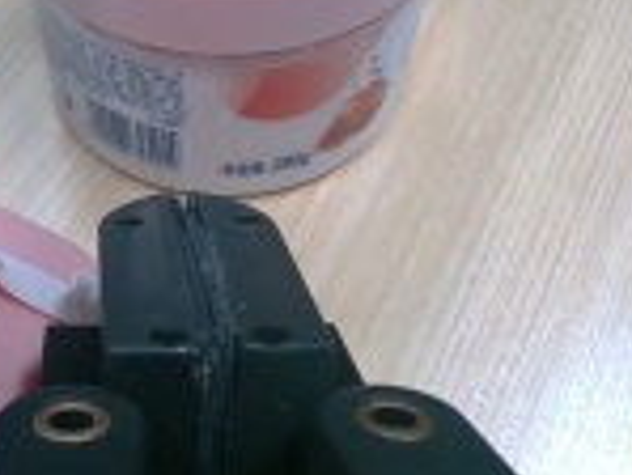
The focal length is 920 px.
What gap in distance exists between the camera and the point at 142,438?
7.1 cm

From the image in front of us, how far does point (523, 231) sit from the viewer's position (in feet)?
0.754

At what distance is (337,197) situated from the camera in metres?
0.230

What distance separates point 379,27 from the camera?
198 millimetres

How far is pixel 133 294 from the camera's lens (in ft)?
0.295

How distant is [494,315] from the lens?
0.711 ft

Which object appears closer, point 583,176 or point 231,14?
point 231,14

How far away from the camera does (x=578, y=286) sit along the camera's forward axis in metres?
0.223

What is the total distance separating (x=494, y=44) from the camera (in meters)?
0.262

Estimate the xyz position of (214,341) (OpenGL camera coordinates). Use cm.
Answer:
(-0.9, -0.9, -8.4)

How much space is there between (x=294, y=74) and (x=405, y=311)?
59mm

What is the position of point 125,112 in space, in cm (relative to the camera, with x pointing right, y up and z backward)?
(-4.3, 2.8, -20.5)

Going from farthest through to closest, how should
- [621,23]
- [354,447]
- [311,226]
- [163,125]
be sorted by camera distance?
[621,23] > [311,226] > [163,125] > [354,447]

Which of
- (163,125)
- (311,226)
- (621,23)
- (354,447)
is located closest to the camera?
(354,447)

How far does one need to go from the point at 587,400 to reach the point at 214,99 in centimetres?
9.9

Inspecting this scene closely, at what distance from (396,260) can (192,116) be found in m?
0.058

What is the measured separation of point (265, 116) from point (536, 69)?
0.089 meters

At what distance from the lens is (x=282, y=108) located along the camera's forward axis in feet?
0.661

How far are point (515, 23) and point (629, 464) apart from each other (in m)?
0.122

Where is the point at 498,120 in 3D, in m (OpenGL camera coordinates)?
(0.043, 0.029, -0.248)

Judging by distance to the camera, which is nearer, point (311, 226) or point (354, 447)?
point (354, 447)

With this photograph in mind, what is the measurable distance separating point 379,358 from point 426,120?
0.224 ft

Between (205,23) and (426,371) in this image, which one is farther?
(426,371)
